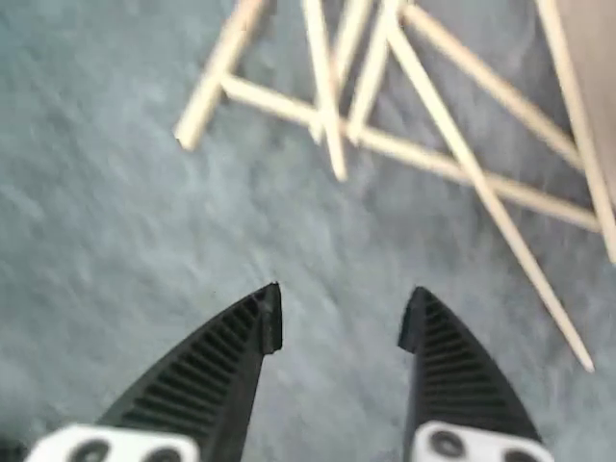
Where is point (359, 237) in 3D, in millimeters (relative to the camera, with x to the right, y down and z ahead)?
(19, 3, 195)

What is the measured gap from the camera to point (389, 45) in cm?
16.4

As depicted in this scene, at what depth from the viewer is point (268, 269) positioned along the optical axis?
7.87 inches

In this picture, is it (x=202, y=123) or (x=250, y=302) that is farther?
(x=202, y=123)

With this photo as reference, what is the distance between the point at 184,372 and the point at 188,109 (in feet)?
0.371

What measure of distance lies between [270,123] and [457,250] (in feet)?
0.330

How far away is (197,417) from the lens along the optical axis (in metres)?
0.084

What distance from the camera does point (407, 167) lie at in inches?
7.19

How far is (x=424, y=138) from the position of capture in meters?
0.178

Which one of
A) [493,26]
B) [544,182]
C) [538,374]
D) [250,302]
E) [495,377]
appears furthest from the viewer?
[538,374]

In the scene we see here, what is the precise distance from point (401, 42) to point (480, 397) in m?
0.129

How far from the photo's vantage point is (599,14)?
0.134 metres

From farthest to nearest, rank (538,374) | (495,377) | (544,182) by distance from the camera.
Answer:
1. (538,374)
2. (544,182)
3. (495,377)

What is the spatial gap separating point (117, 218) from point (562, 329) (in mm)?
217

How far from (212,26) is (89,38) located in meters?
0.046

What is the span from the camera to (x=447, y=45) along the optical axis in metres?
0.164

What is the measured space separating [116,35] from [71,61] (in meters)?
0.021

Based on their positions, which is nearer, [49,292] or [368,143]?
[368,143]

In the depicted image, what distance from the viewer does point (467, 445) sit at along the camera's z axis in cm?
7.4

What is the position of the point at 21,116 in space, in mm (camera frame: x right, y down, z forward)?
(-117, -45, 172)

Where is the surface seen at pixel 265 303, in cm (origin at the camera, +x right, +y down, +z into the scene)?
(-1.4, 2.0, 11.9)

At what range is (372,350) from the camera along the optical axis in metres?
0.220
